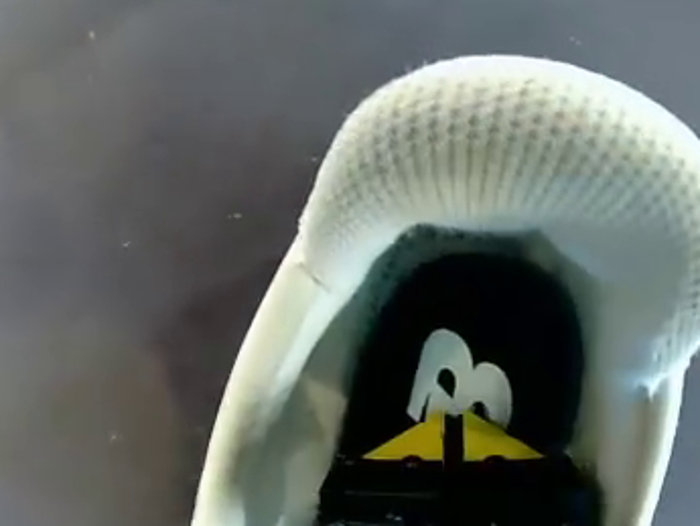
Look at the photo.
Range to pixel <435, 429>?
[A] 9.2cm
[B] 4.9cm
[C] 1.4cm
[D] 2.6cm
A
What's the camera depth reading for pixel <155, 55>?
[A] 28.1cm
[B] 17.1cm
B
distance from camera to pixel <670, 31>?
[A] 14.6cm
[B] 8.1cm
A
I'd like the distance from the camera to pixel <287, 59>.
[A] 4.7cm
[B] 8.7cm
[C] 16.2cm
C
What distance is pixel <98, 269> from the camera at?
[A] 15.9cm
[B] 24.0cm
A
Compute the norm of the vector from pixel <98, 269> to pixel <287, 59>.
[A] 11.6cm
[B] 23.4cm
A
